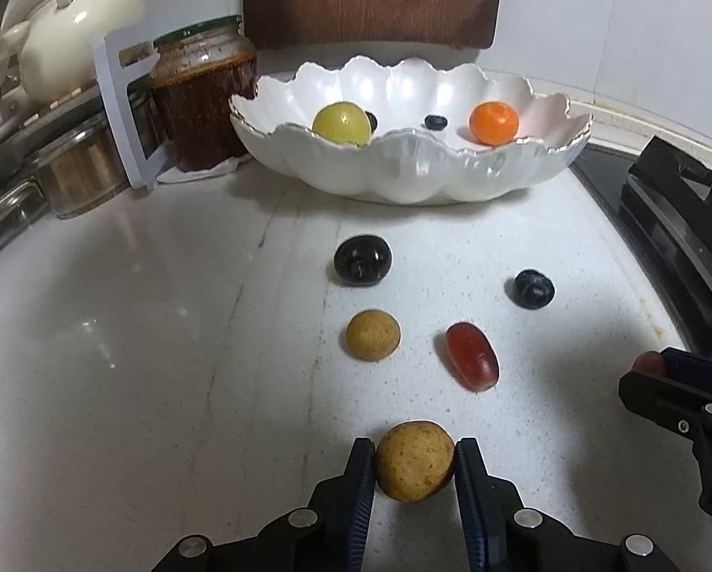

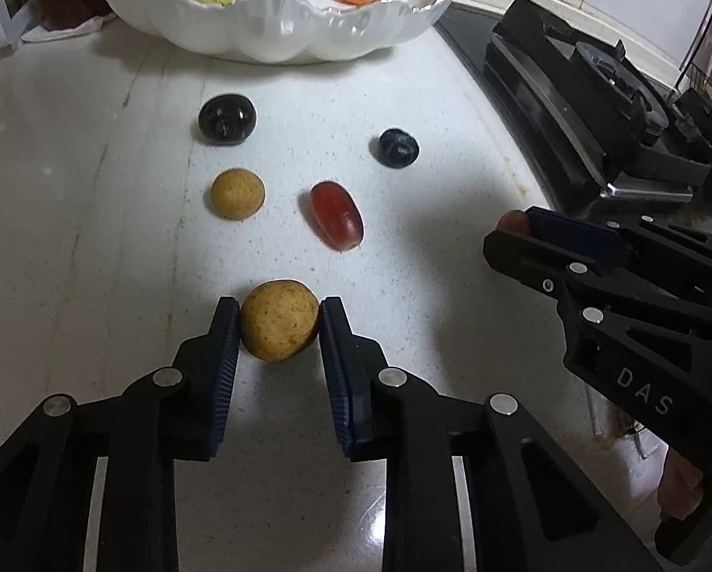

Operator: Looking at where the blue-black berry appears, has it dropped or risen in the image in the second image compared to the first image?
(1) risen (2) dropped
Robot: 1
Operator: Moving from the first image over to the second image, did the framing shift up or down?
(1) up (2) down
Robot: 2
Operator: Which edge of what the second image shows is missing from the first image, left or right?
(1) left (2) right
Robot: 2
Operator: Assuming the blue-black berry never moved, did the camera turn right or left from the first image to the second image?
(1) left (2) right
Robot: 2
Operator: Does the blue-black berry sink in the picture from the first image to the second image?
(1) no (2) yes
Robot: 1
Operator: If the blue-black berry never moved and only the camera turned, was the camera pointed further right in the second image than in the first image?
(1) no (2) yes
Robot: 2
